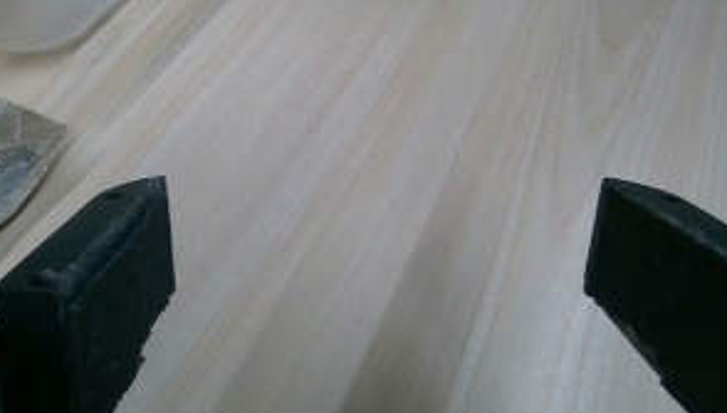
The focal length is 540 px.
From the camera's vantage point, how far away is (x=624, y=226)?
8.7 cm

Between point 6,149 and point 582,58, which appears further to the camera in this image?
point 582,58

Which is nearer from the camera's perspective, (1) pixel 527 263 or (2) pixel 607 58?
(1) pixel 527 263

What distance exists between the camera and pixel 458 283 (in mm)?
151

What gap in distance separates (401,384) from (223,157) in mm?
81

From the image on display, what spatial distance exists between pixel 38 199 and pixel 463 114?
0.132 m

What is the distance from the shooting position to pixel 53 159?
0.150 metres

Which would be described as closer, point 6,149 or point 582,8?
point 6,149

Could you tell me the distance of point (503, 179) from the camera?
169 millimetres

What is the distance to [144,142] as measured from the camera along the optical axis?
15.7 centimetres

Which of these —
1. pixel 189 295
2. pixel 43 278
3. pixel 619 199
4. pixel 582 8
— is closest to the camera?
pixel 43 278

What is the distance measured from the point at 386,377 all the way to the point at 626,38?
6.32 inches

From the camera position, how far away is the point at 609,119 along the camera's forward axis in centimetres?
18.7

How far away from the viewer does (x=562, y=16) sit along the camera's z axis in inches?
8.24

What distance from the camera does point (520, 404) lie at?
13.8cm

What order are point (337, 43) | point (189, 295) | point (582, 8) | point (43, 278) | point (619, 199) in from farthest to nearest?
1. point (582, 8)
2. point (337, 43)
3. point (189, 295)
4. point (619, 199)
5. point (43, 278)

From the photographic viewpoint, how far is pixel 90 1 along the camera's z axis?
6.29 inches

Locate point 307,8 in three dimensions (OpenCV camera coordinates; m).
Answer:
(-0.020, -0.073, 0.192)

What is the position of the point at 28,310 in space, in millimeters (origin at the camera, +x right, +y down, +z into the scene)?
(-40, 12, 62)

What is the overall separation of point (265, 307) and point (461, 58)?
112 mm

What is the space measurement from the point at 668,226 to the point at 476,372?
0.246 ft

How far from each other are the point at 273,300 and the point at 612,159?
118 millimetres

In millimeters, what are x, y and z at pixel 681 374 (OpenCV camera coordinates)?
(44, 23, 78)
